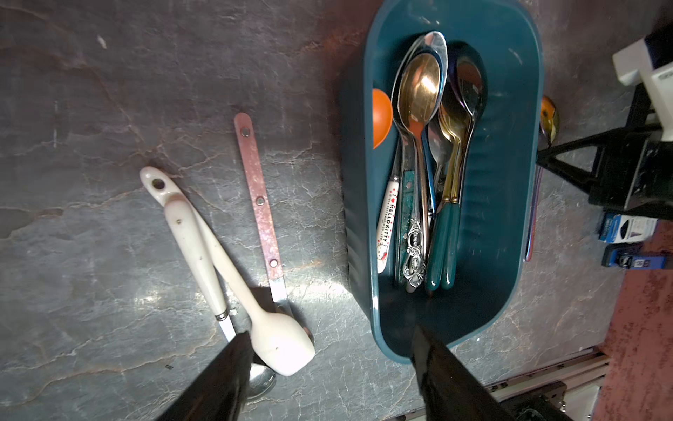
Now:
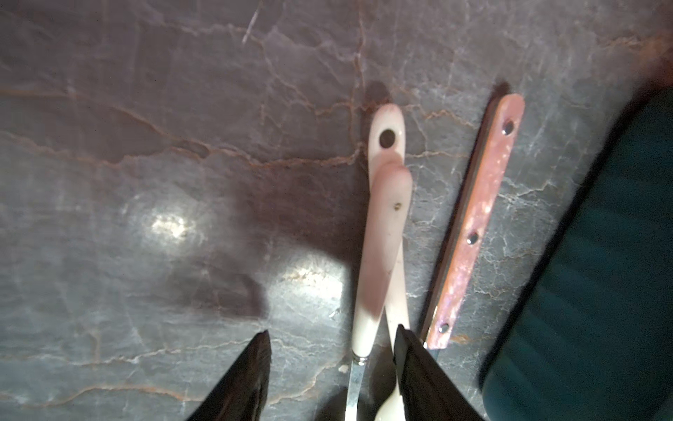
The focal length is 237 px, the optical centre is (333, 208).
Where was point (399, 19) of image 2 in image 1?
[144, 98]
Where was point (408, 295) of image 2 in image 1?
[252, 247]
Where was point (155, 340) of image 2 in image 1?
[81, 335]
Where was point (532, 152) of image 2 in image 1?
[286, 129]
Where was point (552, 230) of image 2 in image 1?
[338, 168]
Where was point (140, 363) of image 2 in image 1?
[77, 354]
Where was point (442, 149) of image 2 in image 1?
[218, 152]
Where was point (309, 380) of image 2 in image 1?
[210, 328]
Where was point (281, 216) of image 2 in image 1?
[129, 230]
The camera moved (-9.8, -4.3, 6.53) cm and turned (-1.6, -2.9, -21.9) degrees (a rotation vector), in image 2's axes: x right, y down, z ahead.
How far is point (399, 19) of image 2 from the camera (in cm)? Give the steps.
Same point in image 1: (144, 98)
Lens distortion: small, but non-square pixels can throw off triangulation
Depth ~ 8.1 cm
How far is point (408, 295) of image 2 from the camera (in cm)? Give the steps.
Same point in image 1: (252, 247)
Lens distortion: small
With the camera's turn undone = (252, 247) rotated by (1.6, 2.9, 21.9) degrees = (258, 210)
Disparity in x = 258 - 408 = -150 px
Pixels from centre = 258 - 333 = -75 px
Depth = (focal length * move right - pixels from centre * move ahead) / disparity = (237 * (-9.8) - (-75) * 6.53) / (-150) = (-2322.6 - (-489.75)) / (-150) = -1832.85 / (-150) = 12.2 cm
